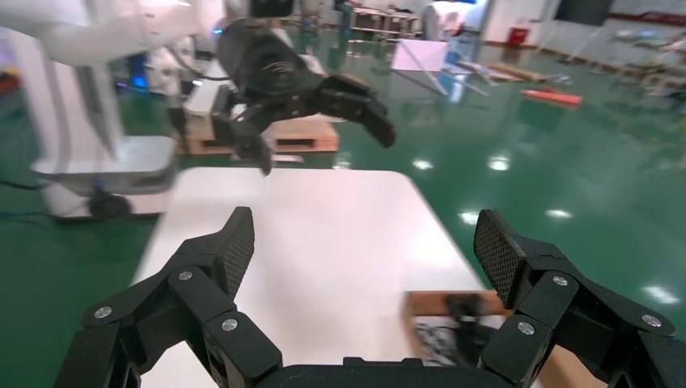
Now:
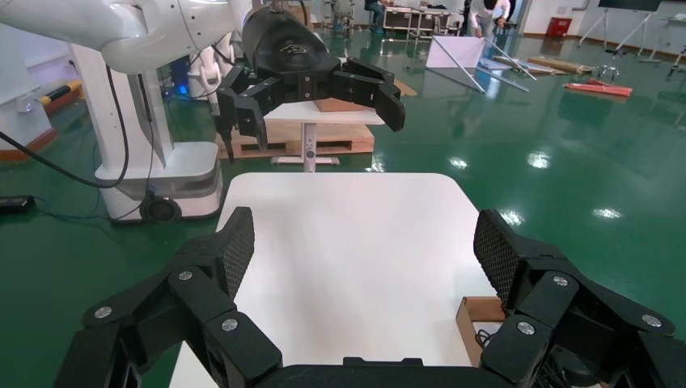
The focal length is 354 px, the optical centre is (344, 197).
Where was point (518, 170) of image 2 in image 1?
[478, 171]
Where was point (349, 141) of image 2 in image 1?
[313, 139]
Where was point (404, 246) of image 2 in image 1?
[354, 242]
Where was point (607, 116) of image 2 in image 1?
[559, 122]
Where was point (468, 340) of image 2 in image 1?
[412, 335]
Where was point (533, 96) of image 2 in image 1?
[493, 101]
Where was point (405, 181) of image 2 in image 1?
[360, 177]
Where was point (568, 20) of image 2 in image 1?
[525, 31]
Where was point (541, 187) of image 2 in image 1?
[499, 189]
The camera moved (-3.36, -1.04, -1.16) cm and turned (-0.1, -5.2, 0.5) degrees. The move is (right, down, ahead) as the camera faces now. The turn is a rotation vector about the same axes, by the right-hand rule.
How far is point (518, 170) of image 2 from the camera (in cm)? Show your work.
Same point in image 1: (478, 171)
Lens distortion: small
Without the rotation = (478, 171) rotated by (0.1, 5.2, -0.5) degrees = (516, 168)
Parallax in x = 516 - 518 = -2 px, too small to triangulate
Depth by eye ≈ 250.1 cm
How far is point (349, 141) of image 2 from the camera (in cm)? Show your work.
Same point in image 1: (313, 139)
Lens distortion: small
Without the rotation = (313, 139) rotated by (0.1, 5.2, -0.5) degrees = (345, 139)
Parallax in x = 345 - 349 = -4 px, too small to triangulate
Depth by eye ≈ 263.3 cm
